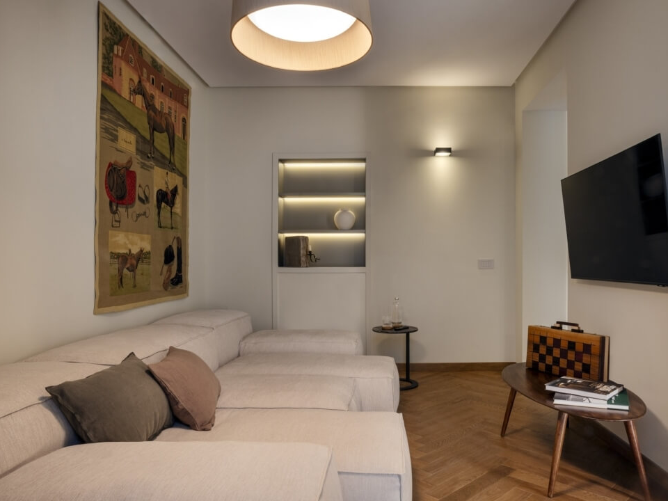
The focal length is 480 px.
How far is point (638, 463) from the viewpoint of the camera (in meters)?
2.14

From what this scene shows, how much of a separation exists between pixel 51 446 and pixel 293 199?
3773 mm

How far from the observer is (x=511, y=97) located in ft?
16.1

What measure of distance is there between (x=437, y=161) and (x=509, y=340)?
1.94 m

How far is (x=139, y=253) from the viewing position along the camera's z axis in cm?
335

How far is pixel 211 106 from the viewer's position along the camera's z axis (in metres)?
4.96

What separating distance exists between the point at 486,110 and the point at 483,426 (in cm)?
313

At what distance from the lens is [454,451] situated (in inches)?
110

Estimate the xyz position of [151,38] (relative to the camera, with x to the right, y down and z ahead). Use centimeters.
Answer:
(-137, -159, 362)

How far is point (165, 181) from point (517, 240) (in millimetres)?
3335

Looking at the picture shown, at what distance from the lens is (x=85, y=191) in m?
2.75

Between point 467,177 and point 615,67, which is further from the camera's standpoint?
point 467,177

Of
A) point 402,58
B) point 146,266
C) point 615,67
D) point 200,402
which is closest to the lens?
point 200,402

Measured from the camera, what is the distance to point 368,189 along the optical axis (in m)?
4.84

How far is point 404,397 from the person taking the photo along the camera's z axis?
13.0 feet

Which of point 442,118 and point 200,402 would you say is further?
point 442,118

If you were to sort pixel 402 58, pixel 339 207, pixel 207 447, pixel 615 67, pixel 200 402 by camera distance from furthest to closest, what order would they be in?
pixel 339 207 → pixel 402 58 → pixel 615 67 → pixel 200 402 → pixel 207 447

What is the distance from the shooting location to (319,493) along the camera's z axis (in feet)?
3.64

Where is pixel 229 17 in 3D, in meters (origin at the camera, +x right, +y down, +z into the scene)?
(-0.75, -1.69, 3.50)

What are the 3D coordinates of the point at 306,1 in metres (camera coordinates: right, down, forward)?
(-0.09, -0.83, 1.61)

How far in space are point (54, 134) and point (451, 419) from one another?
3.03 m

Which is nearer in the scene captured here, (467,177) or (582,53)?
(582,53)

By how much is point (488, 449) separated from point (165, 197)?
9.61 ft
